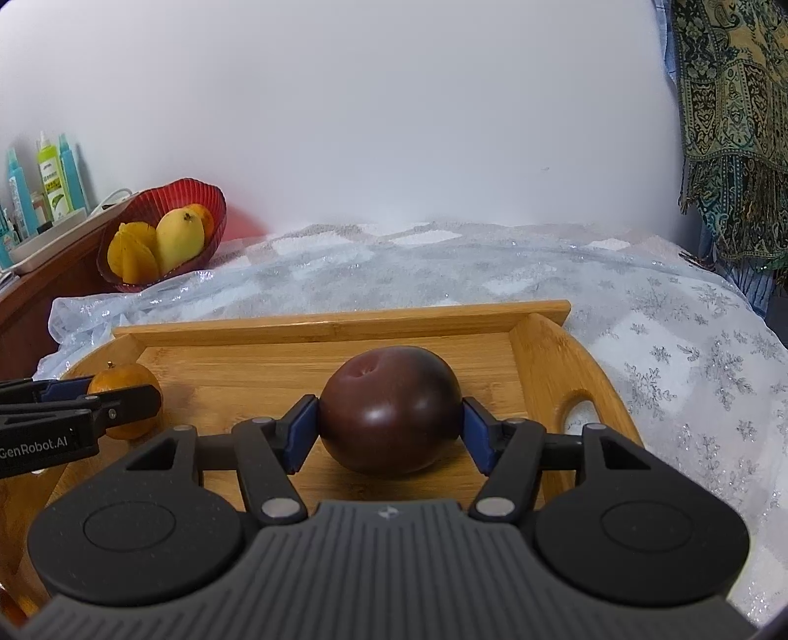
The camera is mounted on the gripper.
Query: Compared with 3 centimeters, is the dark purple round fruit @ <392, 405> wider?
Result: yes
Query: Image-space vertical direction of the red bowl @ <148, 205> relative to the dark purple round fruit @ <392, 405>: up or down?
Result: up
Query: Across the image, toward the red bowl @ <148, 205>, which way does the dark purple round fruit @ <392, 405> need to go? Left or right?
Result: left
Query: Which way in the image, up or down, should the robot move the red bowl @ <148, 205> to put it at the wooden tray @ <225, 372>?
Result: down
